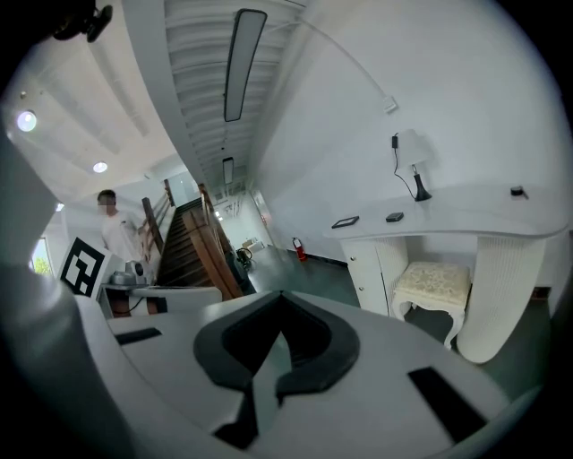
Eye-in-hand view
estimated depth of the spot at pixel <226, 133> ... 1.96 m
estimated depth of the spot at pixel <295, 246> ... 2.57 m
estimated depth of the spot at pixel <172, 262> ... 2.27 m
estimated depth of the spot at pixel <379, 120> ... 0.66 m
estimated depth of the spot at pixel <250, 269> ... 3.49 m
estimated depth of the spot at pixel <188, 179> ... 3.90 m
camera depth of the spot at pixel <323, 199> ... 1.54 m
